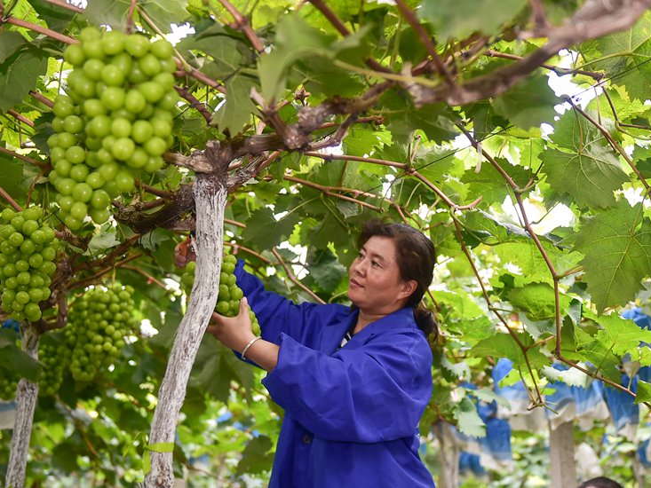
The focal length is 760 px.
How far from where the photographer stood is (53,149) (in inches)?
50.8

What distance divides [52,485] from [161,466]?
9.56m

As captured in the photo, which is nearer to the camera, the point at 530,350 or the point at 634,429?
the point at 530,350

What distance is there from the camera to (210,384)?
2.92 meters

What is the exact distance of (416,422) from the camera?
6.31 feet

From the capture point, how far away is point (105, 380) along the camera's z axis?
12.4 feet

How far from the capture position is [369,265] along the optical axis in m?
2.22

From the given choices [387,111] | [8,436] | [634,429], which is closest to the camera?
[387,111]

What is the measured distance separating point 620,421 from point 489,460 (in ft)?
3.82

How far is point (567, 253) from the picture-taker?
2.30m

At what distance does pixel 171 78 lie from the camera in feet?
3.80

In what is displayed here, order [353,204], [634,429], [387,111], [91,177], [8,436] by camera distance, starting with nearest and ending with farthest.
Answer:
[91,177] → [387,111] → [353,204] → [634,429] → [8,436]

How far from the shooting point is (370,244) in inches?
88.7

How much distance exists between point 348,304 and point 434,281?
75cm

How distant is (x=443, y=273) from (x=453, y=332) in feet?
3.14

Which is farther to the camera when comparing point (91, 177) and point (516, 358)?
point (516, 358)

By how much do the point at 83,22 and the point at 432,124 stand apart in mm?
875

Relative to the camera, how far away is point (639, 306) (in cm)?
359

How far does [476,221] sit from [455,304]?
0.69 metres

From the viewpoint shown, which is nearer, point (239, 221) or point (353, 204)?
point (353, 204)

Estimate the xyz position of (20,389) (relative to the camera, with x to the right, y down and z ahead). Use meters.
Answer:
(-1.04, 0.50, 2.57)

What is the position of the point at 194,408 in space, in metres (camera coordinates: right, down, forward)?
(-0.65, 0.82, 3.78)

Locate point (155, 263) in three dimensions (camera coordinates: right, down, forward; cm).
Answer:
(-71, 8, 315)
